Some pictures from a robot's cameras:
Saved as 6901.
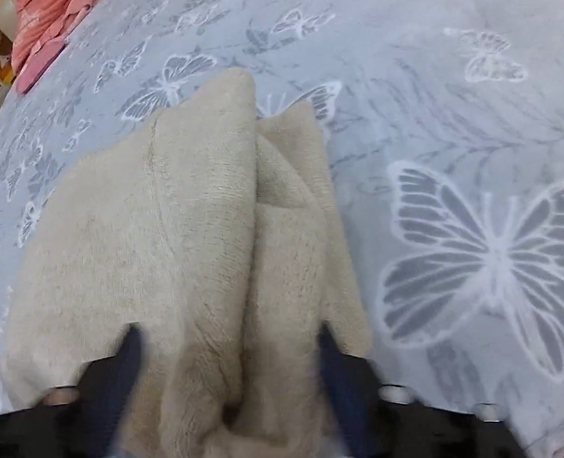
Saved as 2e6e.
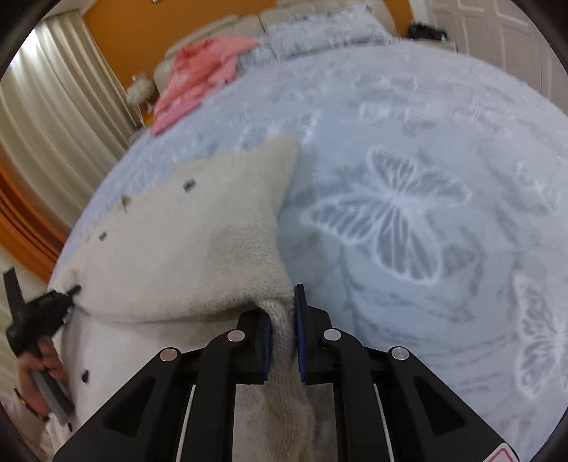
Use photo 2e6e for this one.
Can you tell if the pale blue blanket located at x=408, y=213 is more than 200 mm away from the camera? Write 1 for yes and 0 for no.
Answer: 0
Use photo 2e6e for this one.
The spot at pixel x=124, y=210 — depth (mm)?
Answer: 314 mm
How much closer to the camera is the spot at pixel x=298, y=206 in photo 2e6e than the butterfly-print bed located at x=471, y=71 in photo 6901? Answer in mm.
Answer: 33 mm
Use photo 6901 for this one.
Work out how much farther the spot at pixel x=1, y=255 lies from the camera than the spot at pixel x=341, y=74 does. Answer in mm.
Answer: 143 mm
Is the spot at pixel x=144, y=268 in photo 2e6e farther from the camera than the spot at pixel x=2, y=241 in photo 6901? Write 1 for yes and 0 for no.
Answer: 0
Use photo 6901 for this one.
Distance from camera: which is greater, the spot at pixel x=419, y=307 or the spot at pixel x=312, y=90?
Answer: The spot at pixel x=312, y=90
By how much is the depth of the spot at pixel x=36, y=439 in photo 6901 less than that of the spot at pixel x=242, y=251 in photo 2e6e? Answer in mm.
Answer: 91 mm
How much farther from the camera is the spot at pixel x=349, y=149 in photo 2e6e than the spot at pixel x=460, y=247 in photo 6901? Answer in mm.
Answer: 35 mm
